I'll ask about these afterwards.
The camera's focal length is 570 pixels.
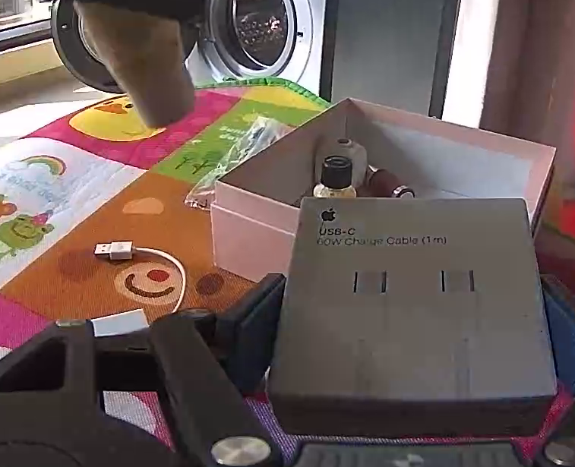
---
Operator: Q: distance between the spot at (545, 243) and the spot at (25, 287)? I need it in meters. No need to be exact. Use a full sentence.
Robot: Measured point to point, the spot at (545, 243) and the spot at (25, 287) are 0.40 m apart.
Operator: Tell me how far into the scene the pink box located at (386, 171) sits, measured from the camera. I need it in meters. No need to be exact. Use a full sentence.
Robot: In this image, the depth of the pink box located at (386, 171) is roughly 0.48 m.
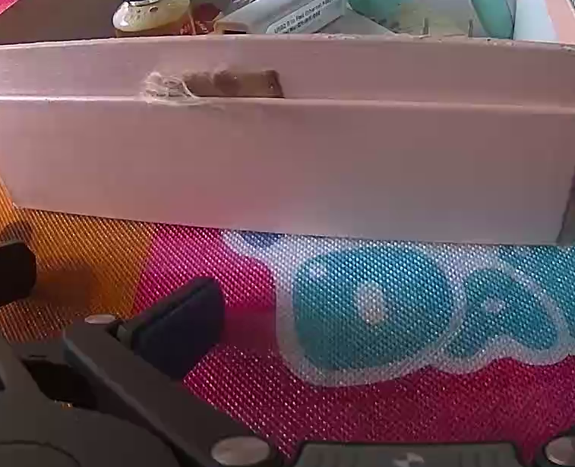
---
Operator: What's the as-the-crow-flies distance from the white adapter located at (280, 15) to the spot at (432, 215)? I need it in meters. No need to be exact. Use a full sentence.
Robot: A string stretched from the white adapter located at (280, 15) to the spot at (432, 215) would measure 0.10 m.
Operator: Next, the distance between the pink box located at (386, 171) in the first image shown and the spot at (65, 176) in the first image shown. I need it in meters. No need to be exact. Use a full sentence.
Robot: The direct distance between the pink box located at (386, 171) in the first image shown and the spot at (65, 176) in the first image shown works out to 0.30 m.
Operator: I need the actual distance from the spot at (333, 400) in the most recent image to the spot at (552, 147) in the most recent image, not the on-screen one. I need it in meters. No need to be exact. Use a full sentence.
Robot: The estimated distance from the spot at (552, 147) in the most recent image to the spot at (333, 400) in the most recent image is 0.09 m.
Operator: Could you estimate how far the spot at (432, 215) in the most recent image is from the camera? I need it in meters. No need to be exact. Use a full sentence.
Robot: The estimated depth of the spot at (432, 215) in the most recent image from the camera is 0.16 m.
